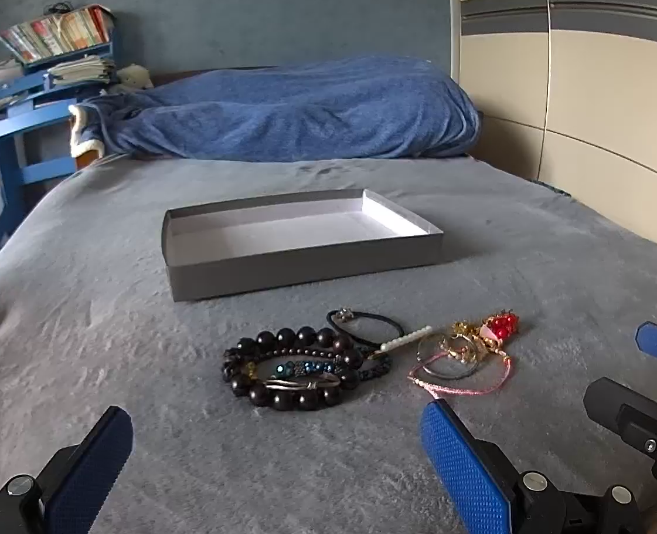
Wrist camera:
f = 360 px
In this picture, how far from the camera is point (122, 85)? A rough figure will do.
around 1393 millimetres
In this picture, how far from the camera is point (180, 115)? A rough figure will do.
around 1029 millimetres
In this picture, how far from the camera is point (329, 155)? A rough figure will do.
around 1112 millimetres
